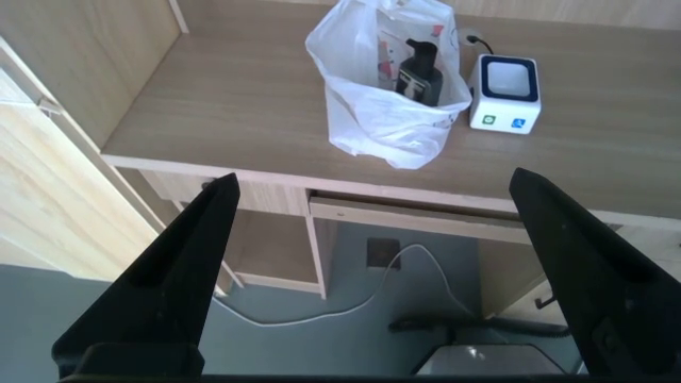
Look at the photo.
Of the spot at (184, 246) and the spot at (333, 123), the spot at (333, 123) is lower.
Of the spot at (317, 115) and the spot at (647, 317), the spot at (317, 115) is lower.
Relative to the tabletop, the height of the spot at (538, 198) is 316 mm.
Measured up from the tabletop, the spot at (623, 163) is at 0 mm.
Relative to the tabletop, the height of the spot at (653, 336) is 333 mm.
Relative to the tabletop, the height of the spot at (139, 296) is 330 mm.
